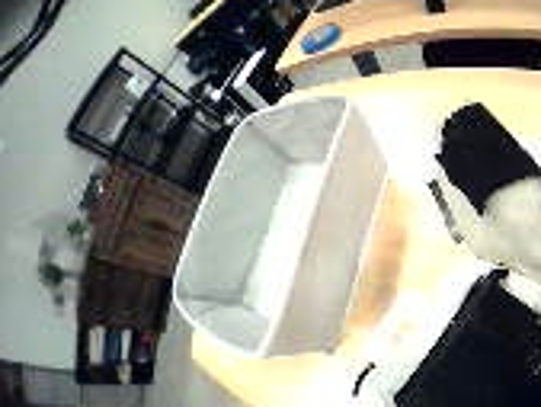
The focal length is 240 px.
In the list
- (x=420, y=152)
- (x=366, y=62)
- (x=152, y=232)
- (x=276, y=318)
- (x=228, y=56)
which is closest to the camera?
(x=276, y=318)

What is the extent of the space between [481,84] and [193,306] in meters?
0.653

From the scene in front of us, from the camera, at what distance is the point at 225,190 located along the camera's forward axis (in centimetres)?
45.5

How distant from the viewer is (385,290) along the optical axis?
30.4 cm

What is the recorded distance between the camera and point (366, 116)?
487mm

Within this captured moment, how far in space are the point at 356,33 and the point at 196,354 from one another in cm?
90.4

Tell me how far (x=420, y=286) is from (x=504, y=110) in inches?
13.55

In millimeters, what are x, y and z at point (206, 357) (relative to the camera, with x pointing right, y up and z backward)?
(-169, -343, -506)

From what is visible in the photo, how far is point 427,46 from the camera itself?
2.569 feet

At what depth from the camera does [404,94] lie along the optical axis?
44.6cm

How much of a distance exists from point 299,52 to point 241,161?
1.510ft

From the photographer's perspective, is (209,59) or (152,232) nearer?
(152,232)

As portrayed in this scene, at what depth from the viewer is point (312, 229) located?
25.4 cm

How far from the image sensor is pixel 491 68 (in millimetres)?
331

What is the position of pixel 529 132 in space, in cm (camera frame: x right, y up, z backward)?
(38.6, 13.9, -23.9)

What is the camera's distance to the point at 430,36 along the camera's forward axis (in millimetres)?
410

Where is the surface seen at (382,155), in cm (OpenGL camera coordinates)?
(17.5, 8.3, -36.6)

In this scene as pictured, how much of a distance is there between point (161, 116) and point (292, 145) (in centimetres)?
254.7

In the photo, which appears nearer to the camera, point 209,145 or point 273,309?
point 273,309

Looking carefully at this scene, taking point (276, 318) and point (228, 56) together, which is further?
point (228, 56)

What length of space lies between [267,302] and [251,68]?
7.109 feet

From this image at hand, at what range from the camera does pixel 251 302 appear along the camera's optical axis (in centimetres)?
46.3

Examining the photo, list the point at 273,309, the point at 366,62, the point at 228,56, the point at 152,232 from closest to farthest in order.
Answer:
the point at 273,309
the point at 366,62
the point at 152,232
the point at 228,56
